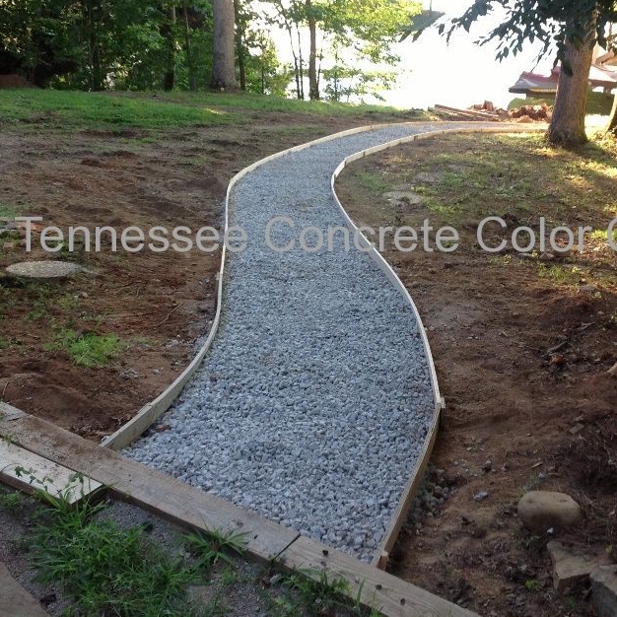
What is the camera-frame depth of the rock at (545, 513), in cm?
258.6
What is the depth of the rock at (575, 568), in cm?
231.1
